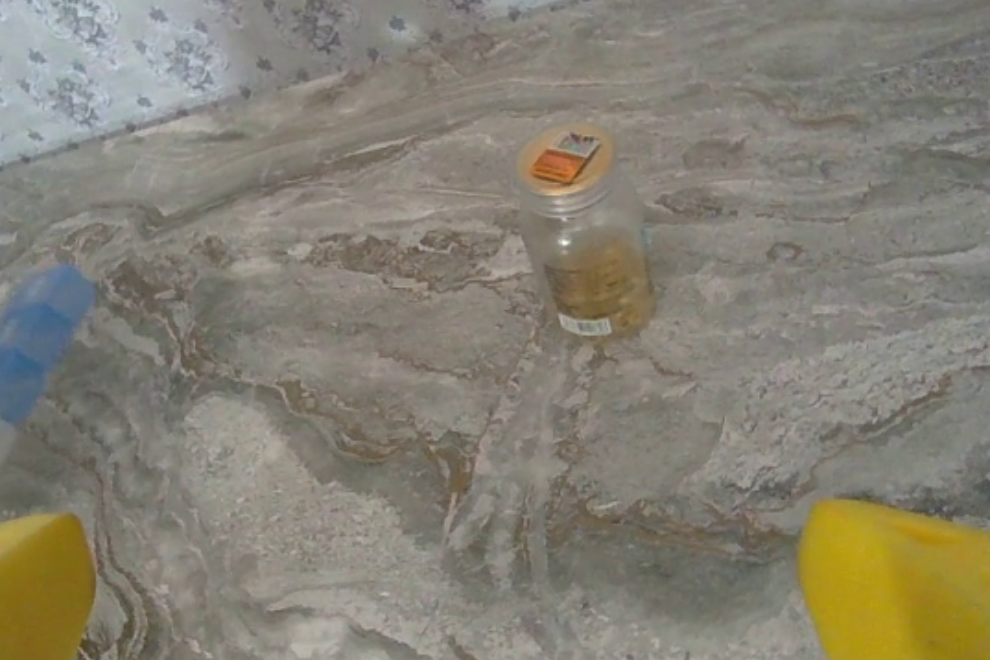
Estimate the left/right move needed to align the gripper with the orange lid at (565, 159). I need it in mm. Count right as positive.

48

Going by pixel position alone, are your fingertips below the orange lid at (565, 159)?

yes

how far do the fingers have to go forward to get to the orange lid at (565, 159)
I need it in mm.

195

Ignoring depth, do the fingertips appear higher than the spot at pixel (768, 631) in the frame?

yes

